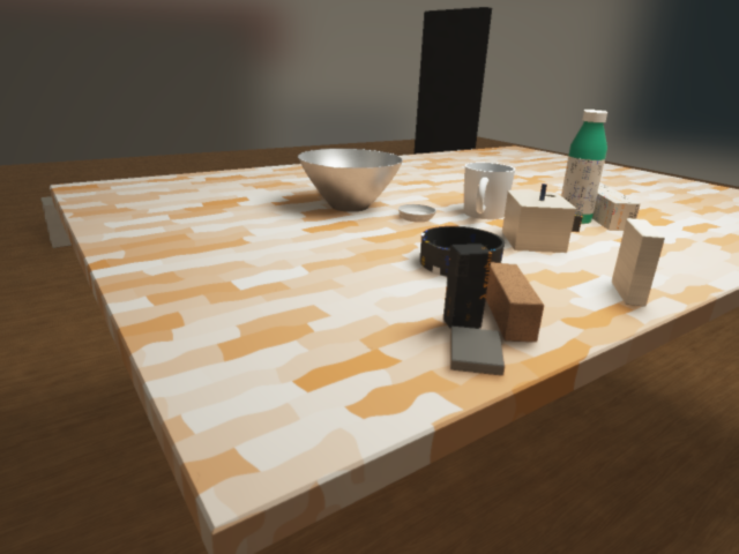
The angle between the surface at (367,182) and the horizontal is 59 degrees.
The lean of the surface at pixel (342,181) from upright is 30 degrees.
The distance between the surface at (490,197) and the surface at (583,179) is 13.2 cm.
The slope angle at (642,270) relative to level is 90 degrees.
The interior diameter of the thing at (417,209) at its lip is 5.3 cm.
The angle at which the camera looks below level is 23 degrees.
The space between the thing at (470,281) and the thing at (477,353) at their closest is 0.7 cm.
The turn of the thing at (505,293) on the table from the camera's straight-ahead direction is 0 degrees.
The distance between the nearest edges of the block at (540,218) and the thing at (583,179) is 7.2 cm.
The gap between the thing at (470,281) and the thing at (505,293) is 1.5 cm.
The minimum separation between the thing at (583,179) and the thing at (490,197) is 7.3 cm.
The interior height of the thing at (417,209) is 1.0 cm.
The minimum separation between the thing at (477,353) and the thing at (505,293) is 0.5 cm.
